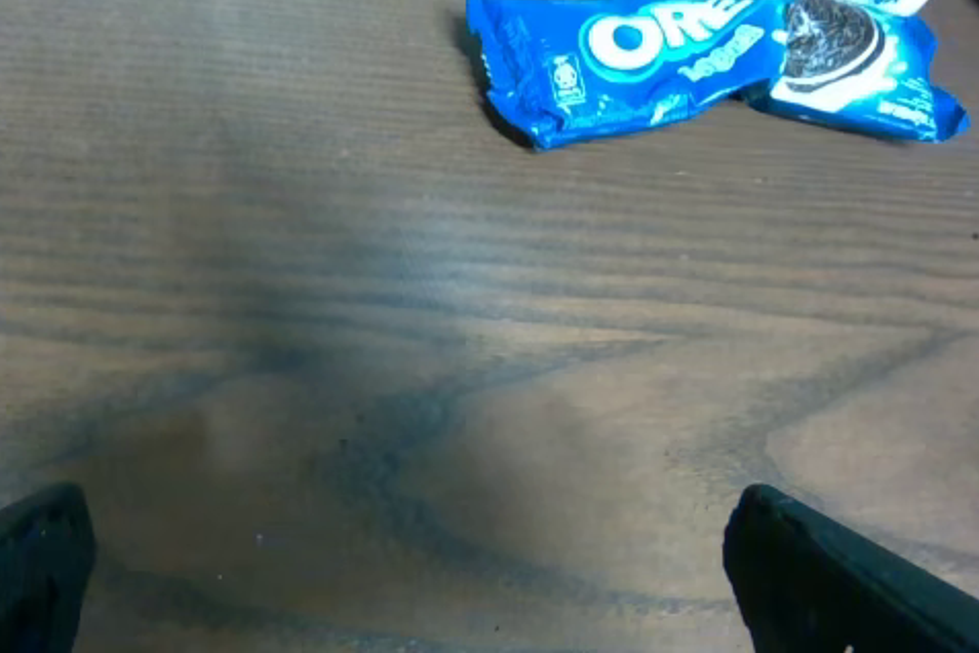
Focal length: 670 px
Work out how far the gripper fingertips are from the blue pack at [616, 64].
roughly 17.6 cm

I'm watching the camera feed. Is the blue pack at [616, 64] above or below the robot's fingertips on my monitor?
above

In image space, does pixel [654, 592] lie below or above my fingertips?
below

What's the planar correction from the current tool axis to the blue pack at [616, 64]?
right: 7.0 cm, then up: 4.1 cm

